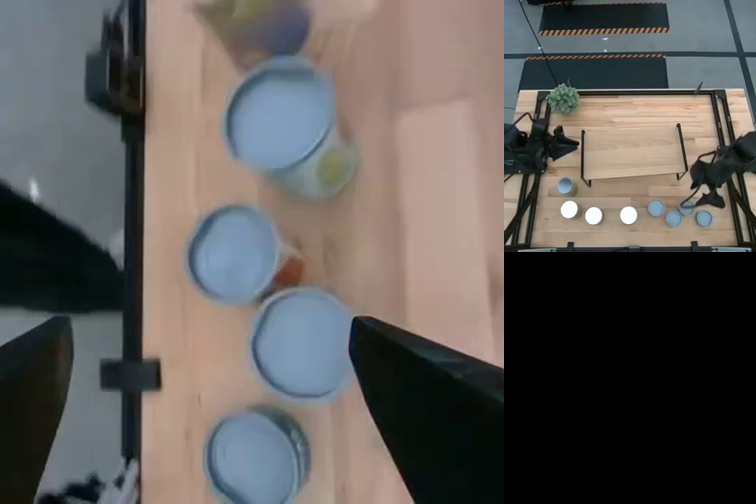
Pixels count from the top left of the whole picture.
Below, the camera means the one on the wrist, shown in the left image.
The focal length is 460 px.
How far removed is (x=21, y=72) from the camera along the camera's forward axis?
1.689 m

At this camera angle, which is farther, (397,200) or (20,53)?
(20,53)

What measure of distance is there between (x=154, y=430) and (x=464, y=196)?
10.23 inches

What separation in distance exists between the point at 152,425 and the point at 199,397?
4.5 cm

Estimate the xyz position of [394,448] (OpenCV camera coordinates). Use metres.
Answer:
(0.028, 0.039, 0.096)

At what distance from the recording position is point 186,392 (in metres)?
0.328

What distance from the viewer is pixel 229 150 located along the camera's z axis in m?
0.254

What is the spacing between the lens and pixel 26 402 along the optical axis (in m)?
0.073

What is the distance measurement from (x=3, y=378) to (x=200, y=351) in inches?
10.53

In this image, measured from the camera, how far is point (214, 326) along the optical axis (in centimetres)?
32.8

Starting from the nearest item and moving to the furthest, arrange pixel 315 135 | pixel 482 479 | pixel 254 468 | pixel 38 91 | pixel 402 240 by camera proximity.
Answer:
pixel 482 479, pixel 315 135, pixel 254 468, pixel 402 240, pixel 38 91

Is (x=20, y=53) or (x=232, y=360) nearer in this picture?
(x=232, y=360)

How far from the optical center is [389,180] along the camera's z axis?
0.994ft

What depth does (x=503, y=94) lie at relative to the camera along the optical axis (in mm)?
289

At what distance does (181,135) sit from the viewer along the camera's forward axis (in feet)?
1.190

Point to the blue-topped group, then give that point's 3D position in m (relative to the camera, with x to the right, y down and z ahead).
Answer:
(304, 343), at (0.027, 0.049, 0.252)

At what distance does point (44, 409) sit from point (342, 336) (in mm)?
186

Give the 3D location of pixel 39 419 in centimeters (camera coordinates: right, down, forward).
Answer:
(-4.0, 3.2, 7.9)
